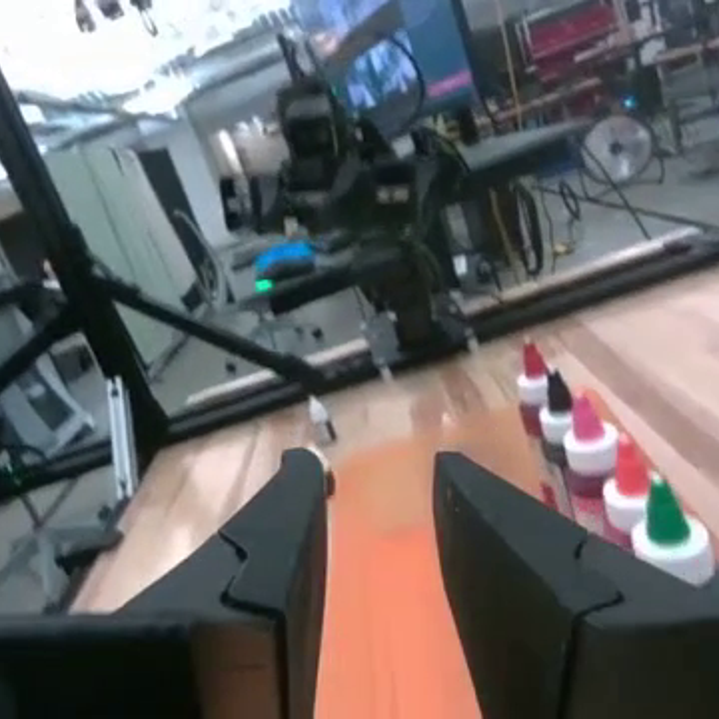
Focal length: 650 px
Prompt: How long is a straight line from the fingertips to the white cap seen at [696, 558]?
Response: 18.5 cm

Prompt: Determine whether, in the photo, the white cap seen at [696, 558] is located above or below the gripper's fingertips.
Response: below

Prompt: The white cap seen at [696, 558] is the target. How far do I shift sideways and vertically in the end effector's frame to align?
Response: right 12.6 cm / down 9.2 cm

